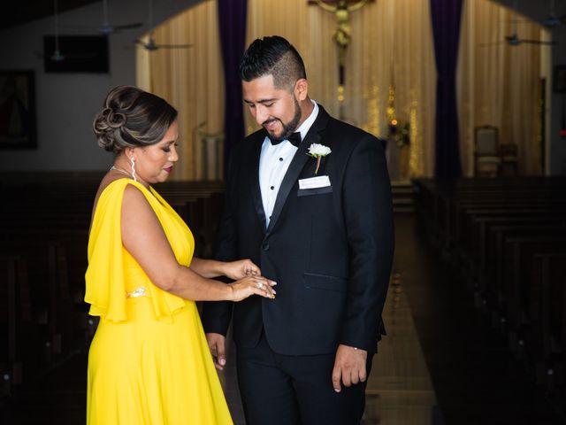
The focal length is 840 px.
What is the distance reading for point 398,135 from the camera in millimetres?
17641

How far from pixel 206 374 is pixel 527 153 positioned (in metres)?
16.6

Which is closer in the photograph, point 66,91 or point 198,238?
point 198,238

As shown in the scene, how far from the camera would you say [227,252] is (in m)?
2.71

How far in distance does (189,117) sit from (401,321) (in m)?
12.9

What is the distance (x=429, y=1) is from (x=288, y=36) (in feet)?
10.2

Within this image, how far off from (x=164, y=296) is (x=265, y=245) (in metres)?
0.34

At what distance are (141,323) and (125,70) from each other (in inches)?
585

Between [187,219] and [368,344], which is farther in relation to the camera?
[187,219]

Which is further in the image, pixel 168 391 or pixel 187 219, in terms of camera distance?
pixel 187 219

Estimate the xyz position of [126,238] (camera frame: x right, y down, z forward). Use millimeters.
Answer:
(-445, 74, 2393)

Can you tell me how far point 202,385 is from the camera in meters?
2.57

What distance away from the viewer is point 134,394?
8.08 ft

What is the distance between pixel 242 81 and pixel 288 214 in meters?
0.41

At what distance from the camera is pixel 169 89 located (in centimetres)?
1853

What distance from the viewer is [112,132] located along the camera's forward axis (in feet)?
7.98

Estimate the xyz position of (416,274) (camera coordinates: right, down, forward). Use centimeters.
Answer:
(139, 64, 873)

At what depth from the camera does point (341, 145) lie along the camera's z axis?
250 centimetres

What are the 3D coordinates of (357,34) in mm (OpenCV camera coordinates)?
(1635, -3879, 18359)

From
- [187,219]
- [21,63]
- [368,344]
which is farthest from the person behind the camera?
[21,63]

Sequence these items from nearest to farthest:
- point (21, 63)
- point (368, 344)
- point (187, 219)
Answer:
1. point (368, 344)
2. point (187, 219)
3. point (21, 63)

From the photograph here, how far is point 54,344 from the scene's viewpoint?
17.5 ft

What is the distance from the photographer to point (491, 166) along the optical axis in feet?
57.6
